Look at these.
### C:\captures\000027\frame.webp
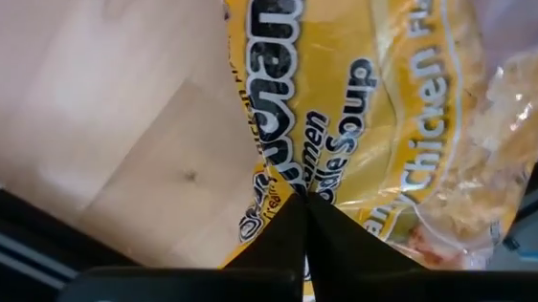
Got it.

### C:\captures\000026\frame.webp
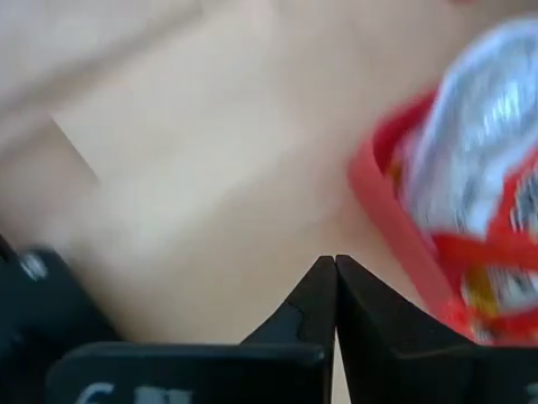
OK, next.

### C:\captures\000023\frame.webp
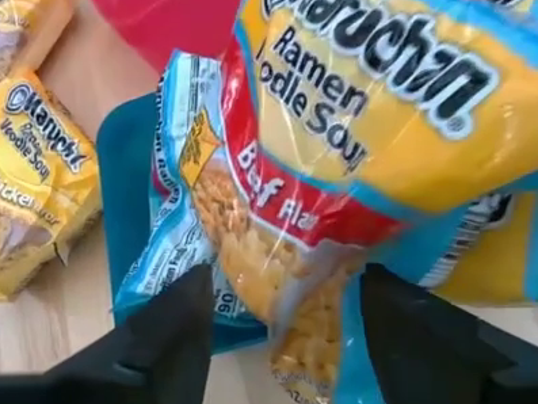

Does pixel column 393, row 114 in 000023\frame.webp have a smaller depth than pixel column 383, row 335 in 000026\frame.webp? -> no
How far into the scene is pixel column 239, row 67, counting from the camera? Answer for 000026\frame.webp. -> roughly 22.4 cm
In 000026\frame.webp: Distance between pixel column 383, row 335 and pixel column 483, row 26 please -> roughly 26.7 cm
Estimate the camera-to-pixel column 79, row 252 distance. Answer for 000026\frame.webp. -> roughly 21.2 cm
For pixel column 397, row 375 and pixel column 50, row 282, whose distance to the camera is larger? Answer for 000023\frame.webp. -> pixel column 50, row 282
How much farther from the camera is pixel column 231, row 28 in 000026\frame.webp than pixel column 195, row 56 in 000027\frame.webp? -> 10.3 cm
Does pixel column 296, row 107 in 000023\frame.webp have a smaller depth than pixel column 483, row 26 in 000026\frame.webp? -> yes
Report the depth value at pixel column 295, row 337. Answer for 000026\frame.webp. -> roughly 6.0 cm
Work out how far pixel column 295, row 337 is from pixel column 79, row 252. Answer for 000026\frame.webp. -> roughly 18.9 cm
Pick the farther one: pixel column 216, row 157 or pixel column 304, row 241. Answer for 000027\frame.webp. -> pixel column 216, row 157
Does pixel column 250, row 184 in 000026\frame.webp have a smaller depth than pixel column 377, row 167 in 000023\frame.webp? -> no
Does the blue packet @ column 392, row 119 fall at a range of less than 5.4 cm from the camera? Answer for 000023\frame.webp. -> no
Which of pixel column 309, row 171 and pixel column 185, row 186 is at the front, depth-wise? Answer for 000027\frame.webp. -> pixel column 309, row 171
